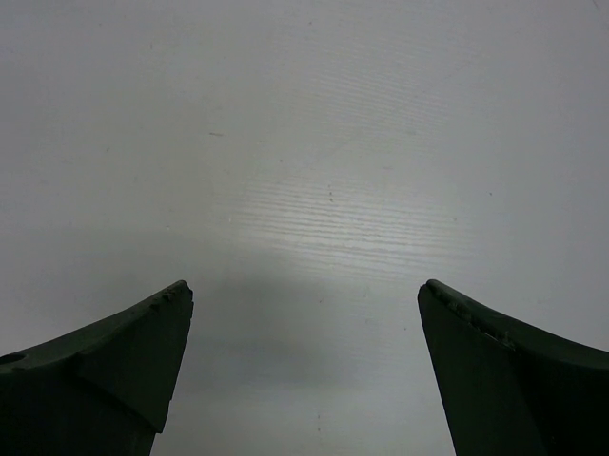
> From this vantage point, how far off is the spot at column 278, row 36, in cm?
28.2cm.
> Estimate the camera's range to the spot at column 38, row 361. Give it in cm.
7.2cm.
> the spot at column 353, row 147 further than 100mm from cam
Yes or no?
Yes.
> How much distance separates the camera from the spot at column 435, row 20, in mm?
295mm.
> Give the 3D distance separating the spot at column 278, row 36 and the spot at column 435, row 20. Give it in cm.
12.6cm.
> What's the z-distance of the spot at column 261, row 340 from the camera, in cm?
27.1cm.
